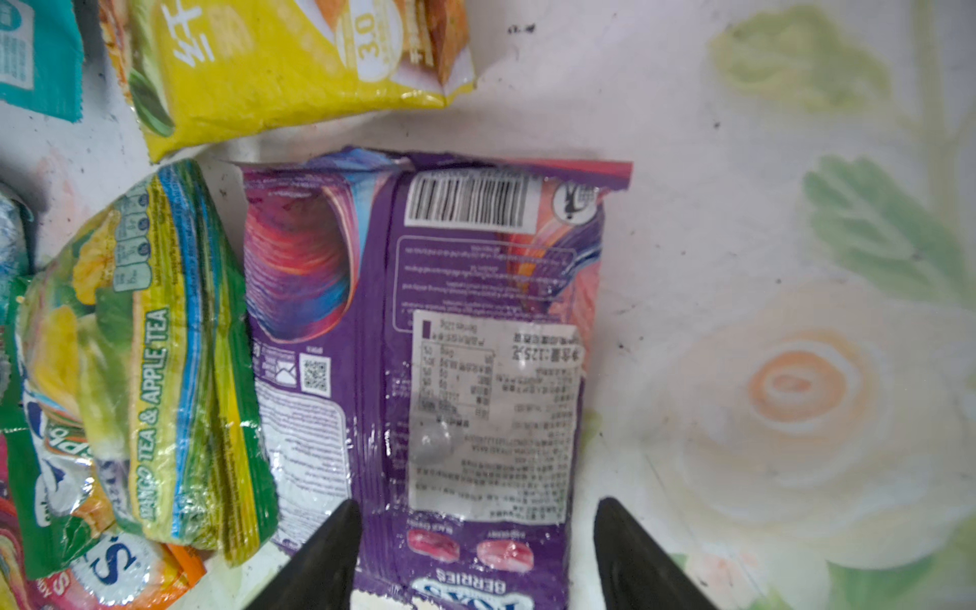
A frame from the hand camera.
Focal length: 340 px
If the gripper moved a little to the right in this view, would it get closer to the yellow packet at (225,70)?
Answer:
no
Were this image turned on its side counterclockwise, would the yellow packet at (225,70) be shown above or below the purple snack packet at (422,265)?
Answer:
below
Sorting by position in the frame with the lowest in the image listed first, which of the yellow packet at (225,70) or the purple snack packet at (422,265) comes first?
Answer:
the purple snack packet
